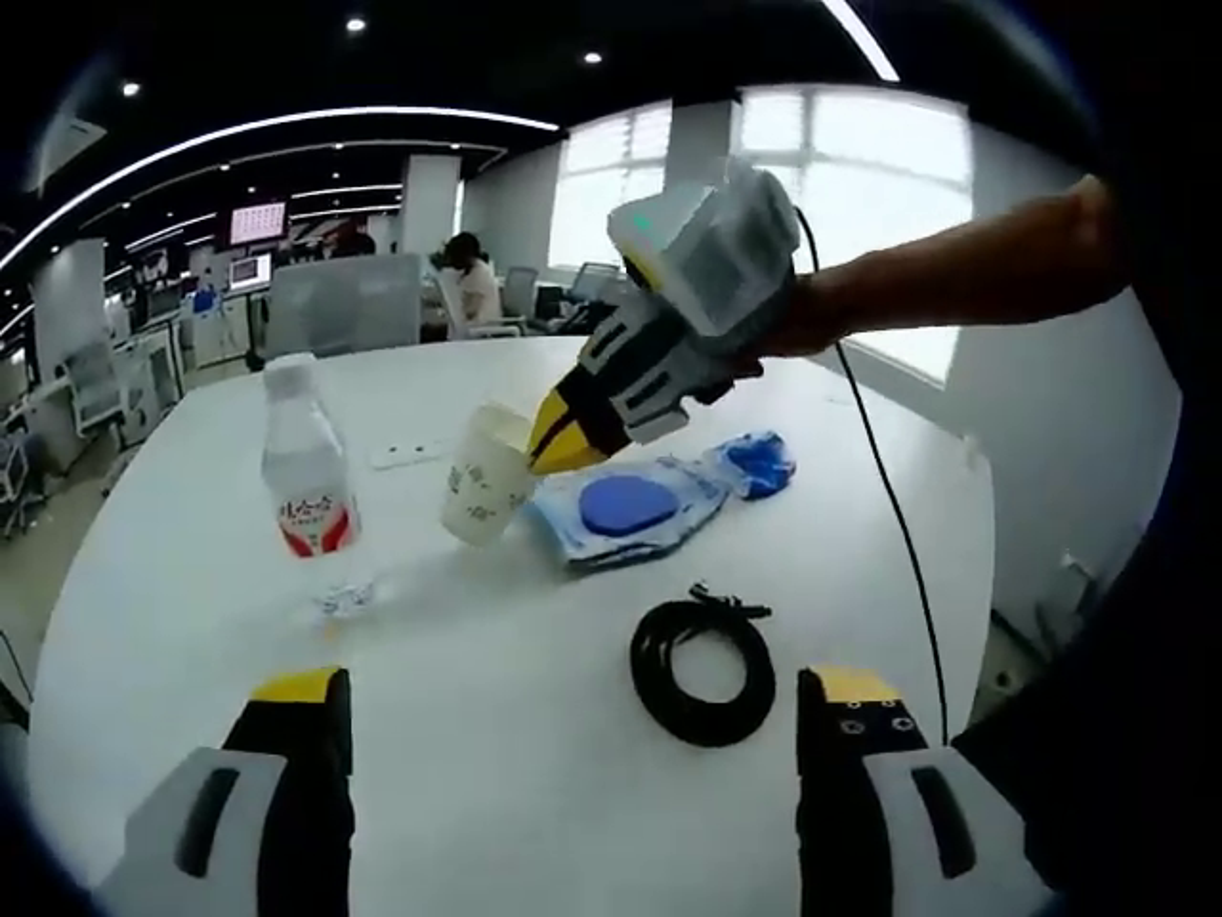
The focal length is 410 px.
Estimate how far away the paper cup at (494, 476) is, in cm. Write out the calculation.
Physical span ≈ 6.3 cm
Edge pixels: (453, 464), (533, 489)
Apparent span = √((533 − 453)² + (489 − 464)²) = 84 px
Depth = focal length × physical span / apparent span = 410 × 6.3 / 84 = 30.8 cm
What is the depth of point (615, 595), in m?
0.302
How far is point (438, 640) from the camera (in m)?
0.248
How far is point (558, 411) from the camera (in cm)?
25.9
